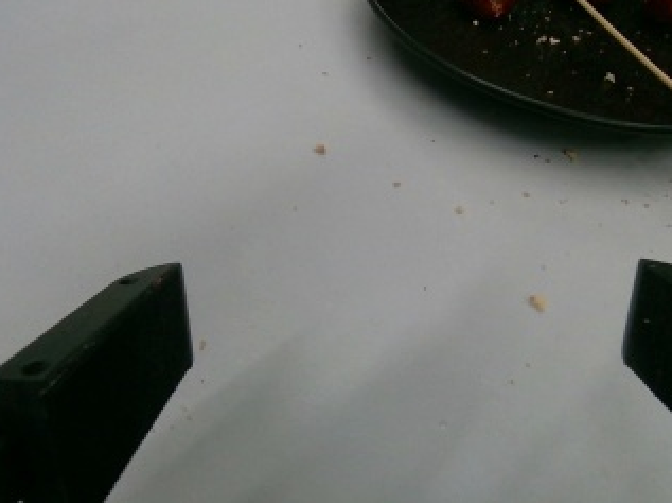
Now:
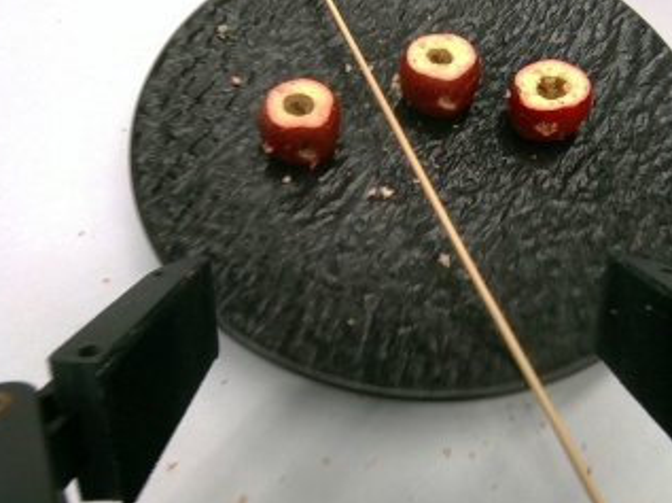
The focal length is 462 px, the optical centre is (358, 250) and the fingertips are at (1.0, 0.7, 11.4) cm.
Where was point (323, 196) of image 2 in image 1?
[504, 36]
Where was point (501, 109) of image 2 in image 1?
[640, 3]
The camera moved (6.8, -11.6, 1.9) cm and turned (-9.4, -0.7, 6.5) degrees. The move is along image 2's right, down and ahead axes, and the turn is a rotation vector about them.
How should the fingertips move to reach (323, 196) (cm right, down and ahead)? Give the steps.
In image 1: (504, 36)
Lens distortion: small
Without the rotation = (504, 36) rotated by (9.4, 0.7, -6.5) degrees = (493, -83)
Shift in y = -83 - 196 = -279 px
Pixels from centre = -83 - 250 = -333 px
Depth = (focal length · move down - pixels from centre · move ahead) / shift = (462 · (-11.6) - (-333) · 1.9) / (-279) = (-5359.2 - (-632.7)) / (-279) = -4726.5 / (-279) = 16.9 cm
Right of the camera = (x - centre x) · depth / focal length = (323 - 358) · 16.9 / 462 = -1.3 cm
Down from the camera = (y - centre y) · depth / focal length = (196 - 250) · 16.9 / 462 = -2.0 cm
From the fingertips = (right, down, depth) - fingertips = (-1.3, -2.0, 16.9) - (1.0, 0.7, 11.4) = (-2.3, -2.7, 5.5) cm
Between the fingers? no
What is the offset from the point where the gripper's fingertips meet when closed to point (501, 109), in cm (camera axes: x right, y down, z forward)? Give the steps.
In image 1: (640, 3)
Lens distortion: small
Without the rotation = (640, 3) rotated by (9.4, 0.7, -6.5) degrees = (644, -144)
Shift in y = -144 - 109 = -253 px
Pixels from centre = -144 - 250 = -394 px
Depth = (focal length · move down - pixels from centre · move ahead) / shift = (462 · (-11.6) - (-394) · 1.9) / (-253) = (-5359.2 - (-748.6)) / (-253) = -4610.6 / (-253) = 18.2 cm
Right of the camera = (x - centre x) · depth / focal length = (501 - 358) · 18.2 / 462 = 5.6 cm
Down from the camera = (y - centre y) · depth / focal length = (109 - 250) · 18.2 / 462 = -5.6 cm
From the fingertips = (right, down, depth) - fingertips = (5.6, -5.6, 18.2) - (1.0, 0.7, 11.4) = (4.6, -6.3, 6.8) cm
Between the fingers? no
